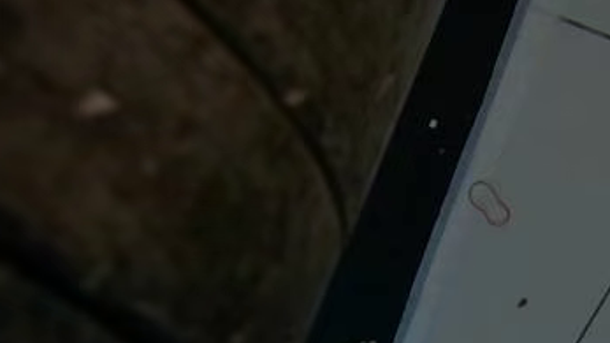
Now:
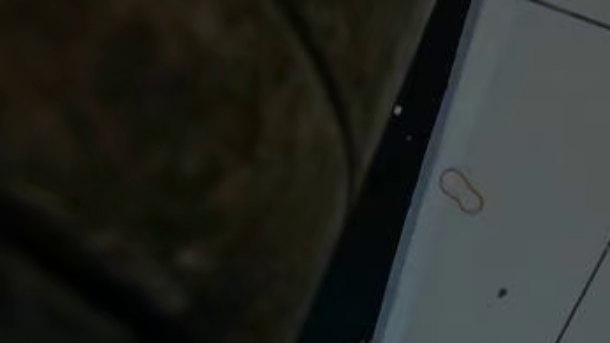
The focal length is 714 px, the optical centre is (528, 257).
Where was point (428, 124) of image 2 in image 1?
[460, 137]
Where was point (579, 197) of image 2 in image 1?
[603, 212]
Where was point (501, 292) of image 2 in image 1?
[521, 302]
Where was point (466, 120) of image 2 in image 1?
[498, 135]
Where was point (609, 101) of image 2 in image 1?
out of view
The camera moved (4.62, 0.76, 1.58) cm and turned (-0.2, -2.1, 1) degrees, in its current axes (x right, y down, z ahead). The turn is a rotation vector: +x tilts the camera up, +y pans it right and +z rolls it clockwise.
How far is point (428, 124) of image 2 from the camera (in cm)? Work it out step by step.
In image 1: (460, 137)
Lens distortion: small
Corrected for the turn = (460, 137) rotated by (0.2, 2.1, -1) degrees = (484, 136)
Disparity in x = 484 - 428 = 56 px
Pixels from centre = 484 - 528 = -44 px
Depth = (focal length * move right - pixels from centre * move ahead) / disparity = (714 * 4.62 - (-44) * 1.58) / 56 = (3298.68 - (-69.52)) / 56 = 3368.2 / 56 = 60.1 cm
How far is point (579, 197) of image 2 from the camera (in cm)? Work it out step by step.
In image 1: (603, 212)
Lens distortion: small
Corrected for the turn = (603, 212) rotated by (0.2, 2.1, -1) degrees = (629, 208)
Disparity in x = 629 - 579 = 50 px
Pixels from centre = 629 - 528 = 101 px
Depth = (focal length * move right - pixels from centre * move ahead) / disparity = (714 * 4.62 - 101 * 1.58) / 50 = (3298.68 - 159.58) / 50 = 3139.1 / 50 = 62.8 cm
